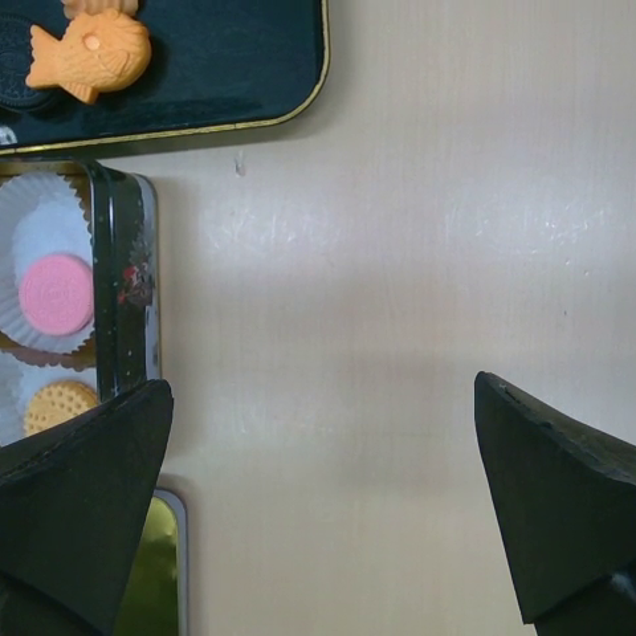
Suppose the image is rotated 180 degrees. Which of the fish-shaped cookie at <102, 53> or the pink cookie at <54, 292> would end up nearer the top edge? the pink cookie
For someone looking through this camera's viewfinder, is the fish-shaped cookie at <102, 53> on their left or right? left
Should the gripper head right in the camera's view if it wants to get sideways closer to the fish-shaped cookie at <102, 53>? no
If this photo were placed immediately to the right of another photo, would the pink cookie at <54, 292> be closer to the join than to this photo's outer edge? yes
